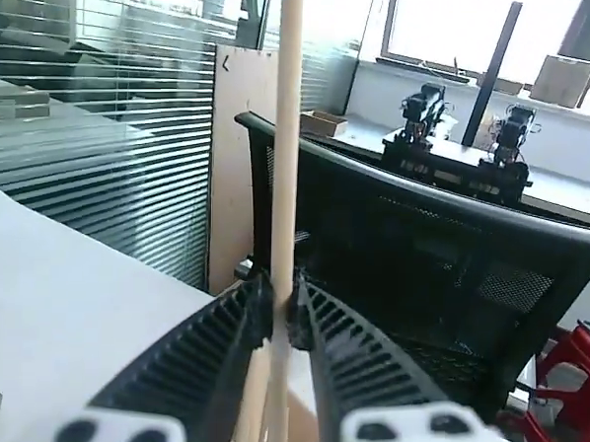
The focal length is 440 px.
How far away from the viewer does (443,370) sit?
0.631 metres

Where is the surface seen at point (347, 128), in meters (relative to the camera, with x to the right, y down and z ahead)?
(0.180, -0.315, 1.514)

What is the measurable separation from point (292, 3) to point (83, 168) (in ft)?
3.057

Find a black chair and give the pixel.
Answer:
(445, 248)

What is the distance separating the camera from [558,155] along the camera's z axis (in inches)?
57.49

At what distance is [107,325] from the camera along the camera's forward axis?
0.472m

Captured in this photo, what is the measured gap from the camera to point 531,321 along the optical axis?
535 millimetres

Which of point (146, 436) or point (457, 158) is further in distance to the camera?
point (457, 158)

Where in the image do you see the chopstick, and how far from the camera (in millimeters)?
(288,128), 123 millimeters

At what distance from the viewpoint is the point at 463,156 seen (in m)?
1.072

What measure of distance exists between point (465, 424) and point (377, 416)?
15 millimetres

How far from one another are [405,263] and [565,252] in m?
0.179

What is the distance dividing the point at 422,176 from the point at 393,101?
69.4cm

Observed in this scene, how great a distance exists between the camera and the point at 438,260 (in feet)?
1.761

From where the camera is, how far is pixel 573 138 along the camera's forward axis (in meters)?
1.433

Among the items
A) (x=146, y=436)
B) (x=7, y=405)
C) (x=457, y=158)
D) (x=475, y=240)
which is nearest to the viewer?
(x=146, y=436)

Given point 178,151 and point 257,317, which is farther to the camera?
point 178,151

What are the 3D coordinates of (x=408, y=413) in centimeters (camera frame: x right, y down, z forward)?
(2.0, 3.4, 8.0)

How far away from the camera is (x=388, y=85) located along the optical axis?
5.480 ft
